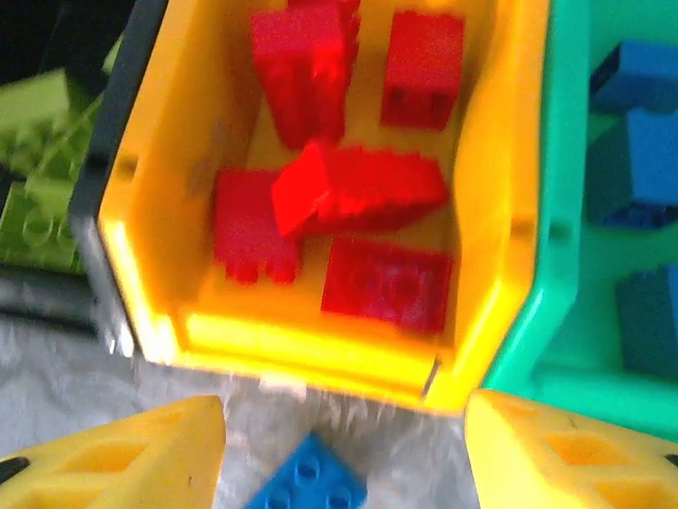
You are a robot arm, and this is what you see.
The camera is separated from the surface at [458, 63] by 6.8 in.
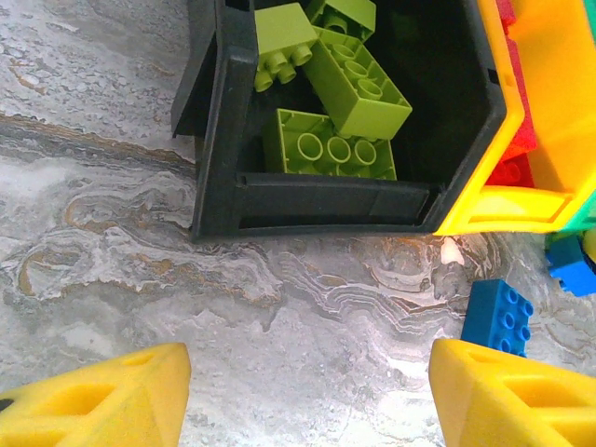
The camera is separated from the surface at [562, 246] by 10.8 in.
